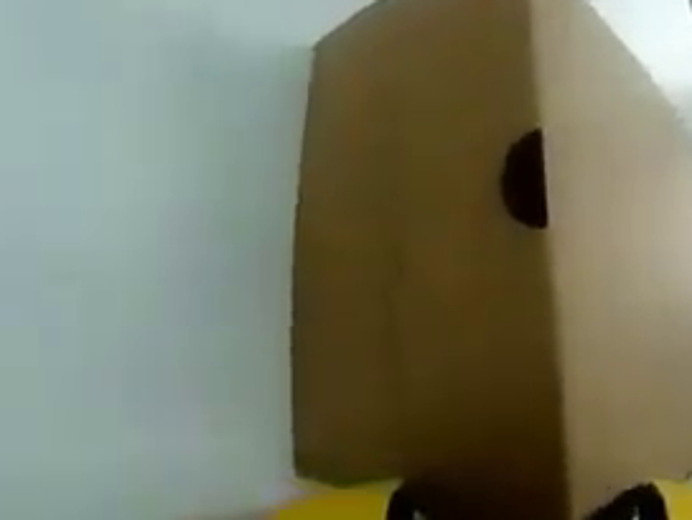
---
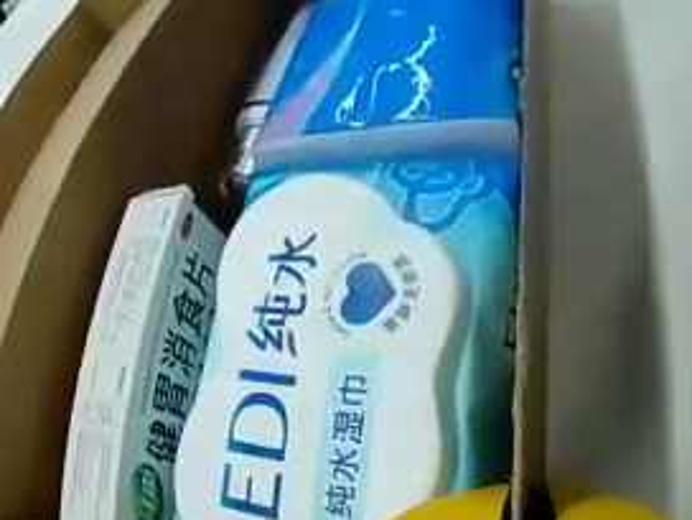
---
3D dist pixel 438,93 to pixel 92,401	0.15m.
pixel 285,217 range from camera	0.16m.
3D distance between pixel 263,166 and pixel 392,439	0.11m.
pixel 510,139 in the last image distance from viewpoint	0.15m.
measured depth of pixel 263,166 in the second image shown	0.19m.
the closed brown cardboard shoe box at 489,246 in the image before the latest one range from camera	0.11m.
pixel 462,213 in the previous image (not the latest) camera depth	0.12m.
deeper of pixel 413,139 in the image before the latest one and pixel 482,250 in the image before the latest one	Pixel 413,139 in the image before the latest one.
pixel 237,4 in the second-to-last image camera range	0.17m.
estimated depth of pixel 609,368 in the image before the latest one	0.11m.
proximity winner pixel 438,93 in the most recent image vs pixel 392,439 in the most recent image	Pixel 392,439 in the most recent image.
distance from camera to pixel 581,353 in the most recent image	0.17m.
